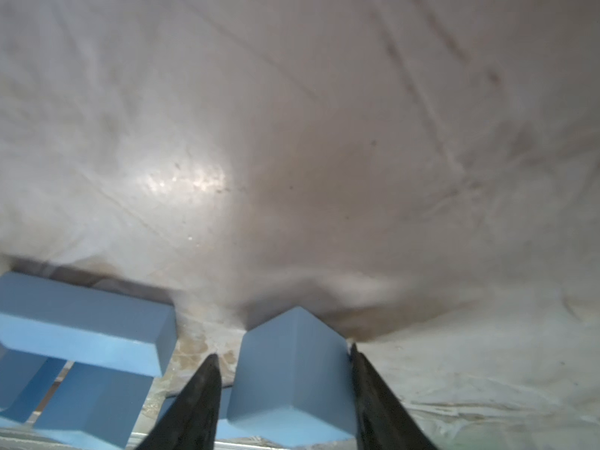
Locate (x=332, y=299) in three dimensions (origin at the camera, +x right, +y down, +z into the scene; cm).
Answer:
(1.1, 2.3, 8.6)

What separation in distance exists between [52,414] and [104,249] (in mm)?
93

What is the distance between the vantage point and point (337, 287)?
0.083 m

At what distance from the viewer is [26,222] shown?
0.071 meters

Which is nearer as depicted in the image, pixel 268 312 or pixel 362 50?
pixel 362 50

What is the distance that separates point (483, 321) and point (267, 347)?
7.4cm

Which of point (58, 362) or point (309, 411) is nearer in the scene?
point (309, 411)

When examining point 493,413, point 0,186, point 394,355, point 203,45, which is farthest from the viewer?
point 493,413

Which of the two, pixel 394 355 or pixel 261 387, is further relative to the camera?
pixel 394 355

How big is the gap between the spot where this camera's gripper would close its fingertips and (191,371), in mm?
68

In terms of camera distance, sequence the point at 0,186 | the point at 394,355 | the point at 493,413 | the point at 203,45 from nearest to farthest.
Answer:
the point at 203,45 < the point at 0,186 < the point at 394,355 < the point at 493,413

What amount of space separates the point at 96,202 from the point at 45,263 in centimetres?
4.2

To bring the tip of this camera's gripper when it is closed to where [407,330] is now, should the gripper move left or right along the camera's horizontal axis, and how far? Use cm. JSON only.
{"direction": "right", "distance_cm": 4.4}

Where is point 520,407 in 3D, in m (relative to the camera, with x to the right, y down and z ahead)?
(0.110, 0.085, 0.134)

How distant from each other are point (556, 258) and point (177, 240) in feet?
0.343

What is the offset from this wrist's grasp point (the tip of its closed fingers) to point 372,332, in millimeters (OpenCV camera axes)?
(32, -12, 2)

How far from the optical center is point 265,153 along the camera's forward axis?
0.182 feet

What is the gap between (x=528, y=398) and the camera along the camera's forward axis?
0.127m

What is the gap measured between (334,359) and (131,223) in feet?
0.250

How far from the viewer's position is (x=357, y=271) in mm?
78

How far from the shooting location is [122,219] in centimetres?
6.9

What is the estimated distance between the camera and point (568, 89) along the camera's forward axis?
0.154 ft

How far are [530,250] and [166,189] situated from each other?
0.096m

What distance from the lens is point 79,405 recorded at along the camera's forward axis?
0.109 meters

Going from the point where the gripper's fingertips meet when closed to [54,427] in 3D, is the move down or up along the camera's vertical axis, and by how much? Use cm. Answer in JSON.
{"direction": "down", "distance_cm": 3.2}

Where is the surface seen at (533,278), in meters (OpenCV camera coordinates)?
(0.066, 0.014, 0.076)

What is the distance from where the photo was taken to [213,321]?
0.099 m
